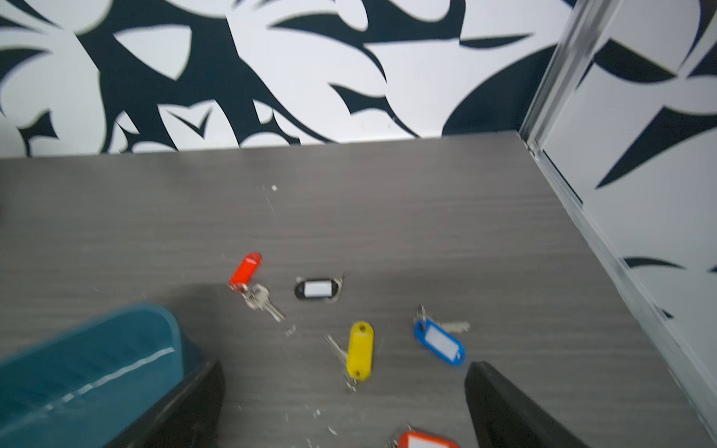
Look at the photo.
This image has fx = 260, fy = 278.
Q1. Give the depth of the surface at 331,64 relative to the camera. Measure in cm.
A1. 40.7 cm

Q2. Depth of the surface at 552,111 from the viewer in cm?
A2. 42.8 cm

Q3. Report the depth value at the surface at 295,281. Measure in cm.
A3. 30.2 cm

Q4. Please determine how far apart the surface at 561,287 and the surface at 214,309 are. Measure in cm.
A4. 38.0 cm

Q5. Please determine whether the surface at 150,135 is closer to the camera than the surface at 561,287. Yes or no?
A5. No

